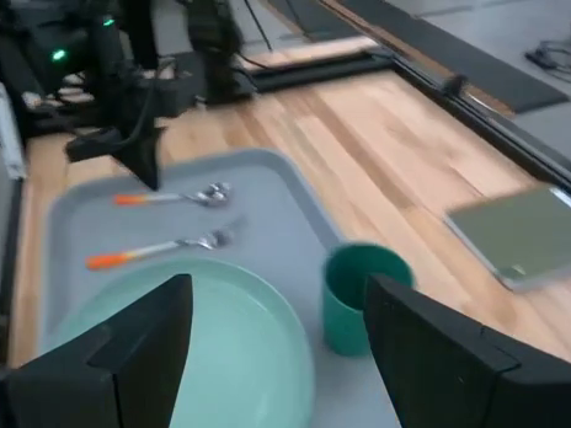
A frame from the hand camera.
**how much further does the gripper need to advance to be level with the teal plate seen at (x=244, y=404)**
19.3 cm

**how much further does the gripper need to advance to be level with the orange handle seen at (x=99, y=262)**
35.7 cm

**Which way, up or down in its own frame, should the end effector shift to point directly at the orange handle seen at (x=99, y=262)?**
down

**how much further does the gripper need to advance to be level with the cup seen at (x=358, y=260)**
24.4 cm

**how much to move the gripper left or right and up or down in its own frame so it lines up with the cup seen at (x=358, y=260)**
right 10.1 cm; down 11.0 cm

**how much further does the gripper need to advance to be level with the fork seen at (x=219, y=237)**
39.1 cm

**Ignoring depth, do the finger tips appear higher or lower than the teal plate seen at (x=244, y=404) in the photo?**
higher

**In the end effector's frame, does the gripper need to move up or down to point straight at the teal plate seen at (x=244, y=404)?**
down

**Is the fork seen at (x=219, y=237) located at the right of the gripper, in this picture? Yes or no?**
no

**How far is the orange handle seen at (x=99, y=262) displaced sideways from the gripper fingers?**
left 19.5 cm

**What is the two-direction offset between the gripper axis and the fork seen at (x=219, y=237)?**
left 4.1 cm; down 14.9 cm

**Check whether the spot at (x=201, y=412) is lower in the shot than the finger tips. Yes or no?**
yes

